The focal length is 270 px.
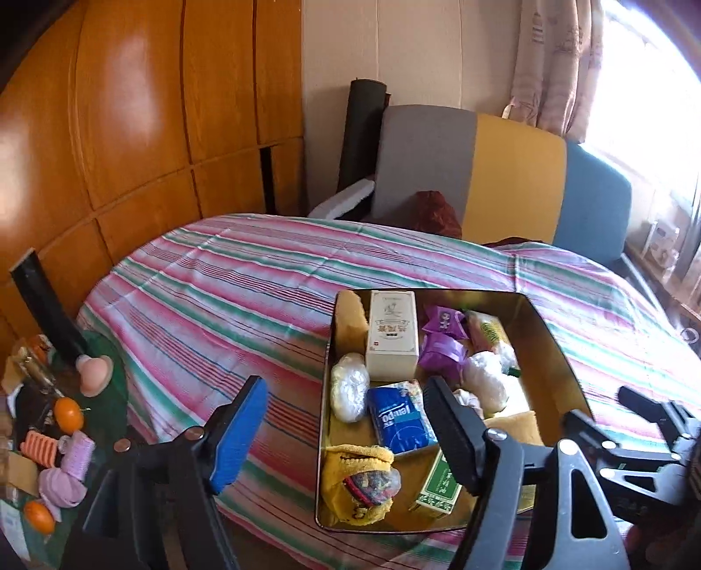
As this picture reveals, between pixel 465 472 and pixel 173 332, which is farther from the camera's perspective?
pixel 173 332

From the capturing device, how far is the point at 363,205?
3.541ft

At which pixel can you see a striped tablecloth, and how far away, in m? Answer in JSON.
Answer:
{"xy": [228, 303], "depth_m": 0.410}

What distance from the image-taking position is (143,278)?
48.0cm

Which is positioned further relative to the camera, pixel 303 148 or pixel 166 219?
pixel 303 148

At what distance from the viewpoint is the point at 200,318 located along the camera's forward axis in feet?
1.252

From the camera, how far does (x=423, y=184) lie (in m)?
0.940

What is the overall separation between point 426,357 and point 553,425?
0.186 meters

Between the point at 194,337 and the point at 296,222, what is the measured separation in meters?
0.403

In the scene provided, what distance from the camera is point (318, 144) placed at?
4.182ft

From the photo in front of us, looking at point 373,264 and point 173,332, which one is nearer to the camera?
point 173,332

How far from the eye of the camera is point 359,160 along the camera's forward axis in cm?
105.1

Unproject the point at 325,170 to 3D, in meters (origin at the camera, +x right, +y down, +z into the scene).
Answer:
(-0.104, -0.741, 1.345)

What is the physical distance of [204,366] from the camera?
0.309 meters

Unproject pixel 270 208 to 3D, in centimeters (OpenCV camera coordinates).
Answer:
(-35.9, -46.7, 120.6)

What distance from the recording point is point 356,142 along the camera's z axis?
1018 millimetres

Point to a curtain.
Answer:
[556, 62]

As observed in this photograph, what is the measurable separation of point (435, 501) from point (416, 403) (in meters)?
0.098

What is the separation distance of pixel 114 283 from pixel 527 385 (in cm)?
81.9
